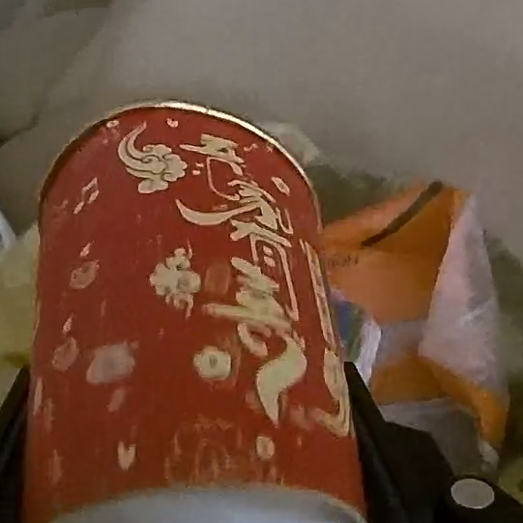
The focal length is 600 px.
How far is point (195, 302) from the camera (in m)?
0.094
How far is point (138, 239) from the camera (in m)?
0.105
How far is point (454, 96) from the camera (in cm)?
22.2
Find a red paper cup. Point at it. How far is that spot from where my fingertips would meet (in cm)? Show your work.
Where the fingertips would meet: at (191, 394), depth ≈ 12.9 cm
Red paper cup: at (193, 480), depth ≈ 7.4 cm
Ahead = object depth − fingertip depth = 7.4 − 12.9 = -5.5 cm
Right of the fingertips ≈ 0.0 cm
Down from the fingertips ≈ -0.4 cm
Total distance = √(ahead² + right² + down²) = √((-5.5)² + 0.0² + (-0.4)²) = 5.5 cm
